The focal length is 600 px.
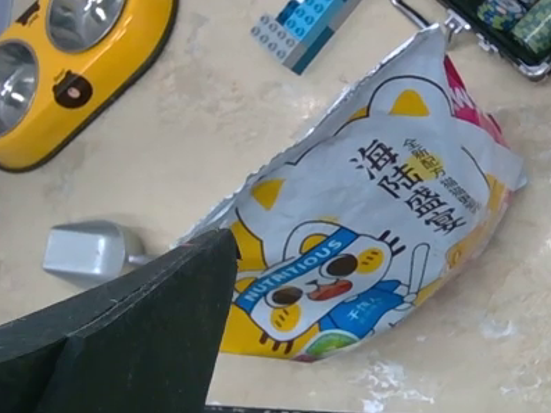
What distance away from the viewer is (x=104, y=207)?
0.820m

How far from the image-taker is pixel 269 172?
1.140 ft

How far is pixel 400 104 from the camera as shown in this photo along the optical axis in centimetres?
33.2

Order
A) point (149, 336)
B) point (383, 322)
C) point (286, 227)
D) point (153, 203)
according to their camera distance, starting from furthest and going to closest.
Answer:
point (153, 203)
point (383, 322)
point (286, 227)
point (149, 336)

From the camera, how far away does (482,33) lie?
1.763 feet

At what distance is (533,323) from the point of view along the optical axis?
513 mm

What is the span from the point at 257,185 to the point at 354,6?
38.6 centimetres

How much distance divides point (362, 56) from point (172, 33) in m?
0.278

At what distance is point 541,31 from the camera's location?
1.639ft

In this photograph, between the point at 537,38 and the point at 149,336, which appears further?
the point at 537,38

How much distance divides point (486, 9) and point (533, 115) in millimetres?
112

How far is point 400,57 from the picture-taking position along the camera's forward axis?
31.6 cm

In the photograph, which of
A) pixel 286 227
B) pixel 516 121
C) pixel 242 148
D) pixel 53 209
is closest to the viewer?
pixel 286 227

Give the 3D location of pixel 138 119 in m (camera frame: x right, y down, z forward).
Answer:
(-0.169, -0.111, 0.812)

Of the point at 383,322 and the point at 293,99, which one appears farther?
the point at 293,99

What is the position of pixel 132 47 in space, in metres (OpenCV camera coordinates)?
(-0.174, -0.200, 0.798)

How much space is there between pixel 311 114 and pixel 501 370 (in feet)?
1.101

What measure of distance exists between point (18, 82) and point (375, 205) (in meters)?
0.663

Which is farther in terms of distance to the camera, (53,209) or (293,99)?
(53,209)

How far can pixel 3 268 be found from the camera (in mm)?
902

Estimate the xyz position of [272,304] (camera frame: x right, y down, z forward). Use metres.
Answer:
(0.000, 0.068, 0.440)

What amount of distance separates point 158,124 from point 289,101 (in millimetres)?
188

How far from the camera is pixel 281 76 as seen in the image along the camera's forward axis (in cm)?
70.4
